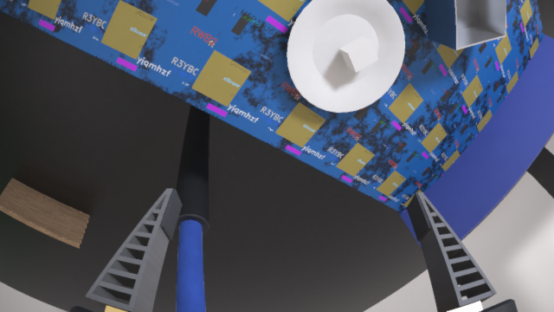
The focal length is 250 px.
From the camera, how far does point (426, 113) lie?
52.9 cm

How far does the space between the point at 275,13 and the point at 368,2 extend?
0.155 m

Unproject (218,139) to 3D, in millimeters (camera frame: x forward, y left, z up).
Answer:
(1294, 306, 88)

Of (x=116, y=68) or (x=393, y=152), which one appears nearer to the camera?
(x=393, y=152)

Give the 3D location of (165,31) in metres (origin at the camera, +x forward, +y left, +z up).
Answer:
(0.325, 0.168, 0.188)

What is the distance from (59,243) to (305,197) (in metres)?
2.122

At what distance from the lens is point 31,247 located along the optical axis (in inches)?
57.91

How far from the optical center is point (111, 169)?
1244 mm

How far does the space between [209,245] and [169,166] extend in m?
0.804

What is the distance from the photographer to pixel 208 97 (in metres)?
0.406

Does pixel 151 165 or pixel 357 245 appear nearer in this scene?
pixel 151 165

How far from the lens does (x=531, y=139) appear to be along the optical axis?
0.465 m

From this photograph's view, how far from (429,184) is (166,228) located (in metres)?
0.818

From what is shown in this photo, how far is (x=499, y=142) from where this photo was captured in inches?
21.83

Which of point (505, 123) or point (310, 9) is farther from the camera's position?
point (505, 123)

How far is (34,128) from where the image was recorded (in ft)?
3.144

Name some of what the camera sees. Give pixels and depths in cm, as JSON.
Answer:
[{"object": "plate", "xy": [327, 61], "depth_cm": 40.7}]

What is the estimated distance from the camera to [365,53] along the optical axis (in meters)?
0.375
